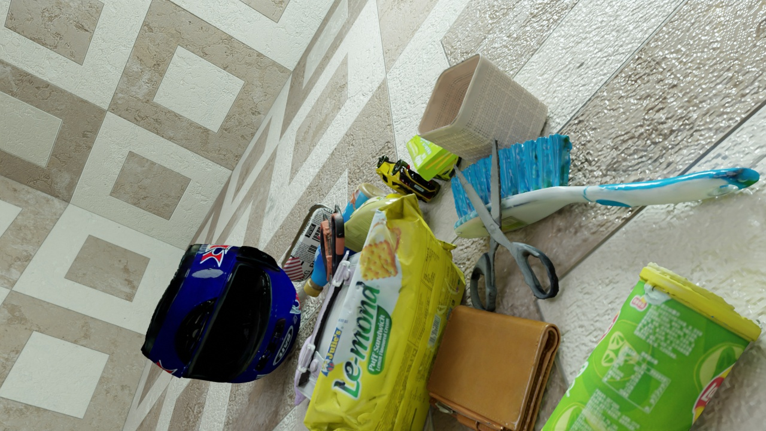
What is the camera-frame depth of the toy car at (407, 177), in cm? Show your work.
Edges: (378, 158), (436, 195)
Physical size parallel to the image plane ≈ 10.1 cm
Apparent size = √((436 - 378)² + (195 - 158)²) = 69 px
Focal length ≈ 550 px
Depth = focal length · physical size / apparent size = 550 · 10.1 / 69 = 80.5 cm
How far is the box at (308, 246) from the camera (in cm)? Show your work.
Edges: (325, 205), (291, 280)
Physical size parallel to the image plane ≈ 16.1 cm
Apparent size = √((325 - 291)² + (280 - 205)²) = 82 px
Depth = focal length · physical size / apparent size = 550 · 16.1 / 82 = 108.0 cm
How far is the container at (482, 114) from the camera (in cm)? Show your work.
Edges: (436, 81), (539, 136)
Physical size parallel to the image plane ≈ 13.4 cm
Apparent size = √((539 - 436)² + (136 - 81)²) = 117 px
Depth = focal length · physical size / apparent size = 550 · 13.4 / 117 = 63.0 cm
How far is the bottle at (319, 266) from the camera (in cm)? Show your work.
Edges: (375, 186), (299, 298)
Physical size parallel to the image plane ≈ 22.6 cm
Apparent size = √((375 - 299)² + (298 - 186)²) = 135 px
Depth = focal length · physical size / apparent size = 550 · 22.6 / 135 = 92.1 cm
